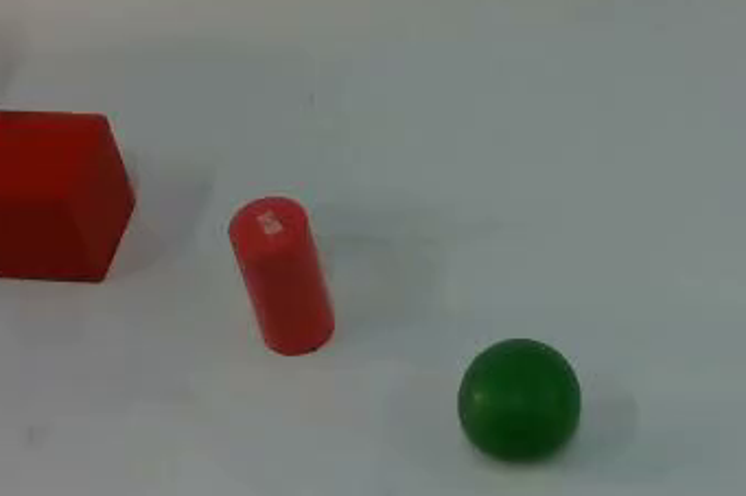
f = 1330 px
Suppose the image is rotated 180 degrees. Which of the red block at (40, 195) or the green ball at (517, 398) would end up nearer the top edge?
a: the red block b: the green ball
b

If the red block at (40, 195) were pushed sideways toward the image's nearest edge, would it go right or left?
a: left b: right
a

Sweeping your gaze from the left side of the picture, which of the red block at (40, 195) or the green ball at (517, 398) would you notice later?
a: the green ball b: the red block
a

